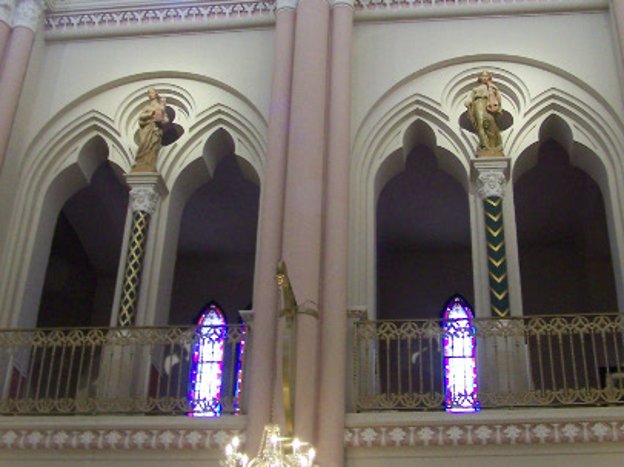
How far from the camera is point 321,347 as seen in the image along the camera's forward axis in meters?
10.0

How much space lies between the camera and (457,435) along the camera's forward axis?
9.76 metres

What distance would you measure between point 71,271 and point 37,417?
842cm

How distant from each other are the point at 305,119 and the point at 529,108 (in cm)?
281

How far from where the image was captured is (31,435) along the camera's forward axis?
10.3 m

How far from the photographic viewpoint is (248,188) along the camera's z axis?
17.1 metres

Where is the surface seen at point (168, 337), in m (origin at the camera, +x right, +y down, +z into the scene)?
(-1.52, 1.09, 10.93)

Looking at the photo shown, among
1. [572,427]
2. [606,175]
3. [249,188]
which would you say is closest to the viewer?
[572,427]

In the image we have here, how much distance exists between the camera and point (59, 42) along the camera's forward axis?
44.2 feet

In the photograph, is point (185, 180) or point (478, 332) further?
point (185, 180)

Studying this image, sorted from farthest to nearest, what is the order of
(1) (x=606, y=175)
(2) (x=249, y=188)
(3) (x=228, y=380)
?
(2) (x=249, y=188), (3) (x=228, y=380), (1) (x=606, y=175)

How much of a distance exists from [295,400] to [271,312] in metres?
1.01

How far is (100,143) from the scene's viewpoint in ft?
42.9

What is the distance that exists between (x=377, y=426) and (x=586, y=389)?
204cm

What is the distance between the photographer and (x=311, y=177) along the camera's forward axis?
10.9 metres

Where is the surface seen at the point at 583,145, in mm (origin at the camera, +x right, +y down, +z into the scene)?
(3171, -1034, 11863)

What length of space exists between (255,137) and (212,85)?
102 centimetres

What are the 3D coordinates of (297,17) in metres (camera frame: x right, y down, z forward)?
(-0.18, -2.62, 12.28)

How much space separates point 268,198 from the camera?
11076mm

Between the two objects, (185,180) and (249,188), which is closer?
(185,180)

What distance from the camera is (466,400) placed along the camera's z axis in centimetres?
1029

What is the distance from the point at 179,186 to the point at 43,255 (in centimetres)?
182

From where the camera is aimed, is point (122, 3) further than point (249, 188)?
No
